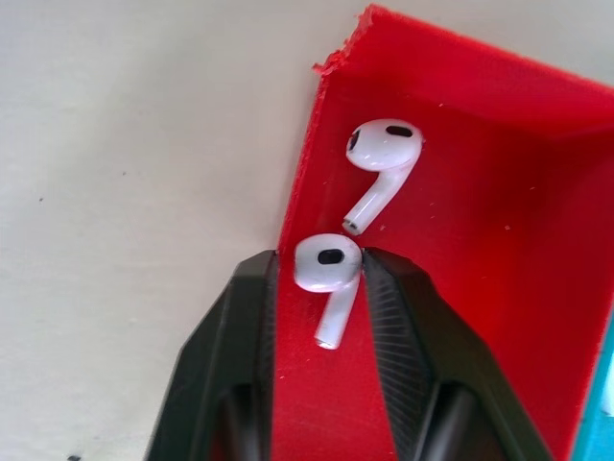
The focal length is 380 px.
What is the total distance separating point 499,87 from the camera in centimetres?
9.1

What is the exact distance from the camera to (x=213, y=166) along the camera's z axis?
109mm

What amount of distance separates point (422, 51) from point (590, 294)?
7.1 centimetres

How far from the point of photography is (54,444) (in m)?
0.11

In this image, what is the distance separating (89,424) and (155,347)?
1.18 inches

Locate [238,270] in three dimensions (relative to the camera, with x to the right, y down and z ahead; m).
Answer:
(-0.014, 0.009, 0.083)

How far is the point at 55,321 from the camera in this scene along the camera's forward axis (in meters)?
0.11

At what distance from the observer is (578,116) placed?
94 millimetres

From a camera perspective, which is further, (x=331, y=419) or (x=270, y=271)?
(x=331, y=419)

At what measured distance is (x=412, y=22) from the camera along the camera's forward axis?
0.07 metres

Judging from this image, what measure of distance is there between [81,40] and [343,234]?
0.09m

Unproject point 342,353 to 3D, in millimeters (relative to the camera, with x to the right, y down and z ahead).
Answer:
(12, 37, 113)

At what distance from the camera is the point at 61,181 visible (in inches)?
4.17

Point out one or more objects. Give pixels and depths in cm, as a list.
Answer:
- red tray (451, 191): 11.2 cm
- earbud (329, 266): 10.2 cm

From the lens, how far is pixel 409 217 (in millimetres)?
112

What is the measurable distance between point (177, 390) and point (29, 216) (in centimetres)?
7.9
